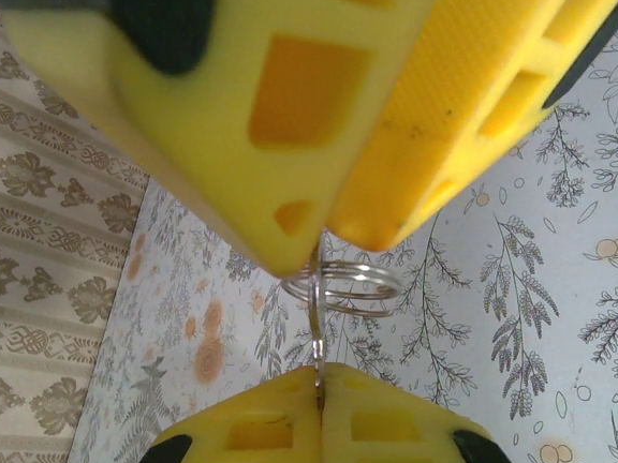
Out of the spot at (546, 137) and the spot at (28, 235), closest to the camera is the spot at (546, 137).
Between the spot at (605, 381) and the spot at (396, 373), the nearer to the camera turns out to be the spot at (605, 381).
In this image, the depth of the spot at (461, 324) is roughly 0.235 m.
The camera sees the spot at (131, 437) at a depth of 0.435 m.
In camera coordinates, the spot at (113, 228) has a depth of 0.646 m.
